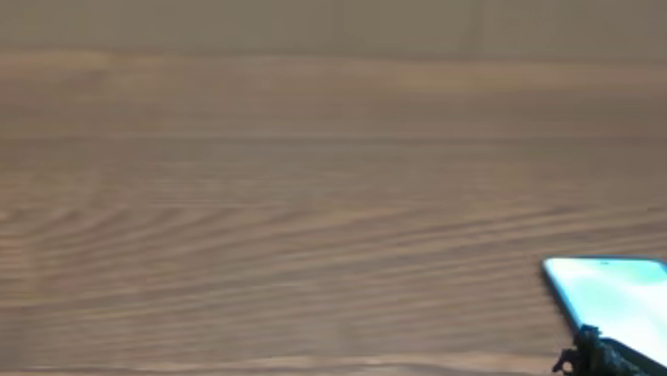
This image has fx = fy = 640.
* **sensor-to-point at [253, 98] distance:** 53cm.
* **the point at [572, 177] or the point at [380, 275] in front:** The point at [380, 275].
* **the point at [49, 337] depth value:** 30cm.
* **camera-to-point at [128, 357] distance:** 30cm.
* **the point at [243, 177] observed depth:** 44cm.
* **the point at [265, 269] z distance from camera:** 36cm.
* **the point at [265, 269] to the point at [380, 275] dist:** 7cm.
